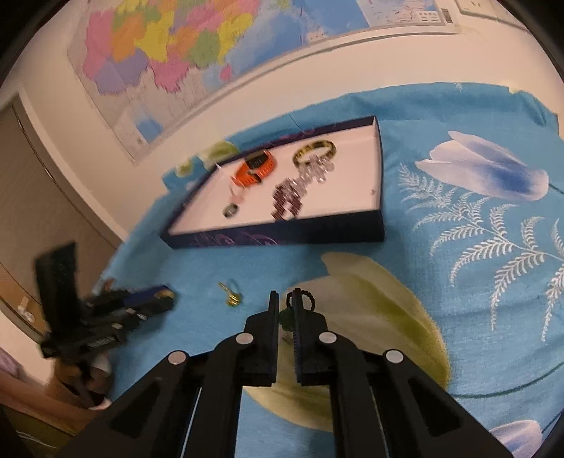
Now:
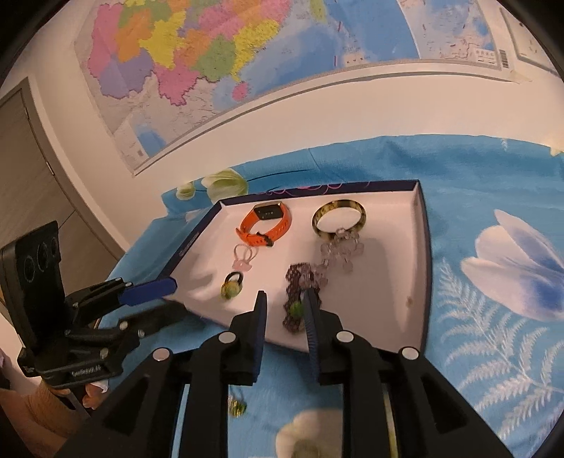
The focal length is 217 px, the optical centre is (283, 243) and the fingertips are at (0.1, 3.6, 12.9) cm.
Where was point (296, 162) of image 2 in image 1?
[278, 125]
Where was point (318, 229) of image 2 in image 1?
[297, 162]
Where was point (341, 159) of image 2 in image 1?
[315, 116]
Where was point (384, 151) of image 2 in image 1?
[349, 105]
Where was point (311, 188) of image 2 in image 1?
[290, 137]
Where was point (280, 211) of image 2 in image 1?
[266, 158]
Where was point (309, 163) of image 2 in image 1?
[289, 124]
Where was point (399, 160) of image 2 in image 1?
[364, 110]
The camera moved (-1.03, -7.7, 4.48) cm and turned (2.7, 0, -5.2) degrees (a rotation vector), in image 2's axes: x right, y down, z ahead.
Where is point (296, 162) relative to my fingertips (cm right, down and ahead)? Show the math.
Match in image 1: (278, 125)
Lens distortion: too large to triangulate
Depth by eye ~ 33.3 cm
Right of the camera ~ 2.1 cm
Down from the camera ~ -13.2 cm
Offset = (right, down, depth) - fingertips = (2.1, -13.2, 33.3) - (0.1, 3.6, 12.9) = (2.0, -16.8, 20.4) cm
Between the fingers? no
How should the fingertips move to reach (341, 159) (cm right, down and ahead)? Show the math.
Match in image 1: (315, 116)
Lens distortion: too large to triangulate
Depth by eye ~ 29.5 cm
Right of the camera ~ 8.5 cm
Down from the camera ~ -12.5 cm
Offset = (right, down, depth) - fingertips = (8.5, -12.5, 29.5) - (0.1, 3.6, 12.9) = (8.4, -16.1, 16.6) cm
Between the fingers? no
